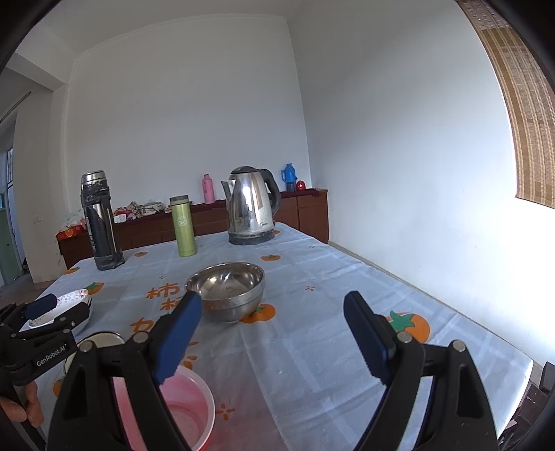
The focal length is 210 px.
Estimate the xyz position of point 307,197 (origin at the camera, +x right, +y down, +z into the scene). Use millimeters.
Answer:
(441, -487, 2526)

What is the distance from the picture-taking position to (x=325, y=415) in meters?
0.14

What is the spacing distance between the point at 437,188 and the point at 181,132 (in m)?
2.74

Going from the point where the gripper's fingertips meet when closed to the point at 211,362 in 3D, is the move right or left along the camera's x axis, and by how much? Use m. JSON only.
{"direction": "left", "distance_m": 0.075}

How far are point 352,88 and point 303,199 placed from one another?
56.28 inches

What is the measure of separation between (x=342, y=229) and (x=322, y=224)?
35.6 centimetres

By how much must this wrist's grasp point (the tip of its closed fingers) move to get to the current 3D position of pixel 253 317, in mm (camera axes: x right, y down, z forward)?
(-29, 88, 185)

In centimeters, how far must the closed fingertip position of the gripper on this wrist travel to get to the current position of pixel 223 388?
14.9

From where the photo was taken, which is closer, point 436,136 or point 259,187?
point 259,187

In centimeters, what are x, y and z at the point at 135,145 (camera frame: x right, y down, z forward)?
(-174.2, -118.0, 213.9)

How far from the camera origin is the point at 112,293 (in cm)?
39.8

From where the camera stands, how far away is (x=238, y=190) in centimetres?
65.7

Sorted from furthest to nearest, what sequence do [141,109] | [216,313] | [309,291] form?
[141,109] > [309,291] > [216,313]

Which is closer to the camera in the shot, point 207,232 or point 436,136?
point 436,136

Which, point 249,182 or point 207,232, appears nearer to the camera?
point 249,182

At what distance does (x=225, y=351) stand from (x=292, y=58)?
357.2cm

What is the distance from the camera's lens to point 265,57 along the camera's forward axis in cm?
225.9

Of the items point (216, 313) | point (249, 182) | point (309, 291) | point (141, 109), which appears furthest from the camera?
point (141, 109)

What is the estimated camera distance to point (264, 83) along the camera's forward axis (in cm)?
238.4

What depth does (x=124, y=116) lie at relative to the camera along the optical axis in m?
1.97

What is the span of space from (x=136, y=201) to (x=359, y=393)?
2.90 meters

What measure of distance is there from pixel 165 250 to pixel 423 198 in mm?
1610

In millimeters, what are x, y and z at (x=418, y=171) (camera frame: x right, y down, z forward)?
(1069, -481, 1222)

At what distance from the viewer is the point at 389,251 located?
1677 millimetres

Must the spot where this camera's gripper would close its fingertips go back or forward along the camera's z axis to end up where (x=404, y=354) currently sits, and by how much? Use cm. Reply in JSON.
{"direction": "back", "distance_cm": 6.7}

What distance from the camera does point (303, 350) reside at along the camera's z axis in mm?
236

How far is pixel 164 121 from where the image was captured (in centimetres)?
217.3
